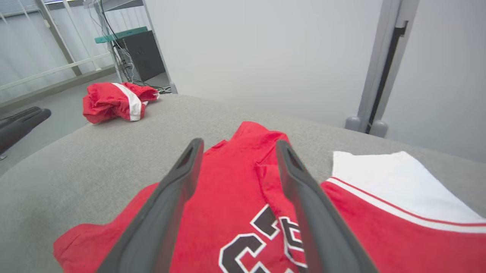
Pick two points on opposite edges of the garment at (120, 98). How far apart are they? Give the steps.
True size ≈ 7.7 cm
Endpoints: (120, 83), (120, 116)
Size in the image = 116 - 83 = 33 px
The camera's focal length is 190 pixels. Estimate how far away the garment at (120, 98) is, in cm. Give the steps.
Depth = focal length · true size / size in the image = 190 · 7.7 / 33 = 44.3 cm
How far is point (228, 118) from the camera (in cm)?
39.7
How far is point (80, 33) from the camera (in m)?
2.203
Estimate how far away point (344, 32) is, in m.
0.461
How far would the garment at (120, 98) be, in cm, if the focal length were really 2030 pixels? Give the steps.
Depth = focal length · true size / size in the image = 2030 · 7.7 / 33 = 473.7 cm
